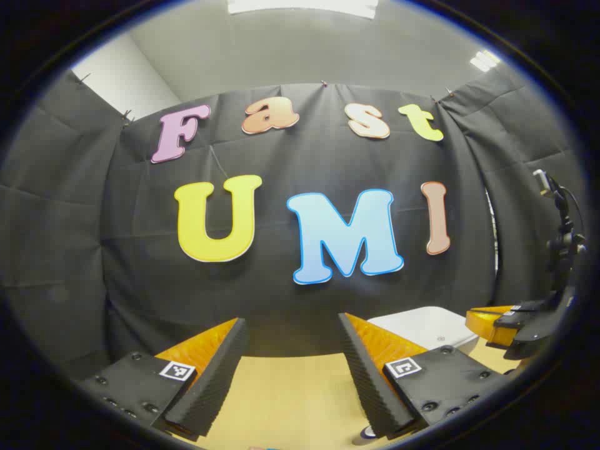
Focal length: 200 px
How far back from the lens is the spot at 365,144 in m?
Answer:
~0.715 metres
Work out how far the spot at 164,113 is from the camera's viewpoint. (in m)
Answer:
~0.695 metres
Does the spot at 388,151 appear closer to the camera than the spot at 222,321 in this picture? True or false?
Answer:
false
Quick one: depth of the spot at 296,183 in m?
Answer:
~0.680 metres
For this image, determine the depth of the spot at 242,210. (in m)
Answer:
~0.654 metres
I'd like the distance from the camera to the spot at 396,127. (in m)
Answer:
~0.736 metres
